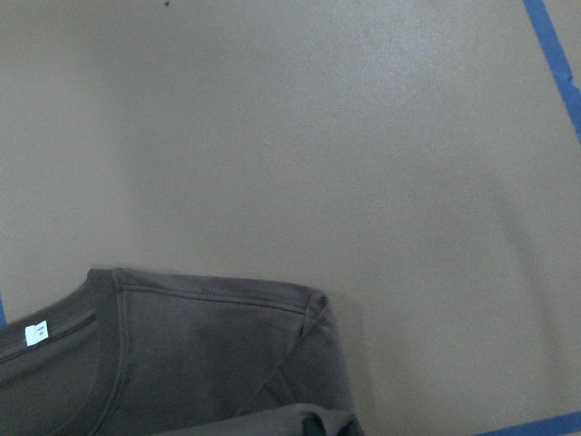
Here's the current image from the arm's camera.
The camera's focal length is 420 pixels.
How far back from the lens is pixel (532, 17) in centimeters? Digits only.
24.4
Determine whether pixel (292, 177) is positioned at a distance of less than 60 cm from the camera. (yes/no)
Yes.
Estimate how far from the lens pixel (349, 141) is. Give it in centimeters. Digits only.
26.1
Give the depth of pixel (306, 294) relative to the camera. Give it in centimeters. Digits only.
25.6
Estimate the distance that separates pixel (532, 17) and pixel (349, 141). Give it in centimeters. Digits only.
12.7
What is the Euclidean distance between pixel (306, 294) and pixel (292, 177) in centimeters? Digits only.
7.4
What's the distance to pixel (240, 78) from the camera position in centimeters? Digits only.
27.9
